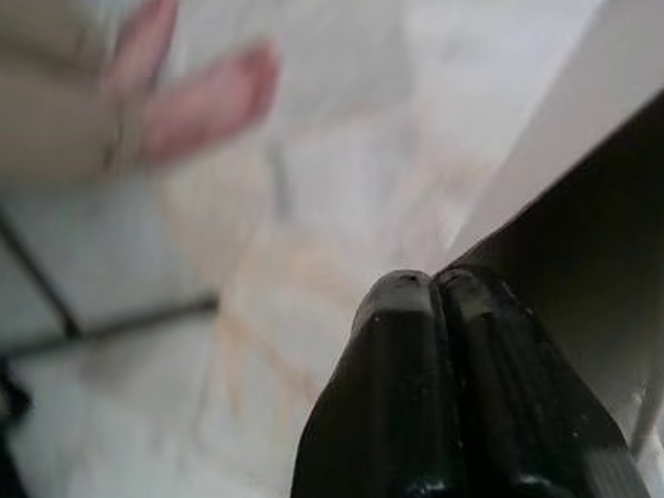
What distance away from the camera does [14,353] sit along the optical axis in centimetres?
98.2

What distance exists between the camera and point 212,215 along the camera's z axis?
2.775 ft

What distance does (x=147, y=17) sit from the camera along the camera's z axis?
0.861 metres

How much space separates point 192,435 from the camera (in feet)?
2.722

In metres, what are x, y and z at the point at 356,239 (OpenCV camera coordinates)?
(0.032, -0.011, 0.738)

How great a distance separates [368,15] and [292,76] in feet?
0.417

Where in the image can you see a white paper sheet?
(645, 231)

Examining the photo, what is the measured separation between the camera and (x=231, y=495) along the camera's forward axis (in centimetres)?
79.6

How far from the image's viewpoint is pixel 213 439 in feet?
2.671

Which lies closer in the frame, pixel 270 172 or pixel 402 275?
pixel 402 275

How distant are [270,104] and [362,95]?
0.135 m

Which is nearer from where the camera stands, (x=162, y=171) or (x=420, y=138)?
(x=420, y=138)

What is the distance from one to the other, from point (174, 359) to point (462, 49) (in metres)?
0.554

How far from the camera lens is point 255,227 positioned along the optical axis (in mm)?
811

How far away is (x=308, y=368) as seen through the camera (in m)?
0.758

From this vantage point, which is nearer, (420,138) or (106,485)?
(420,138)

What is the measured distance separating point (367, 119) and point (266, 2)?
23.9cm

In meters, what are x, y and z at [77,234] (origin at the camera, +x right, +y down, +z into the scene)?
(-0.376, -0.021, 0.951)
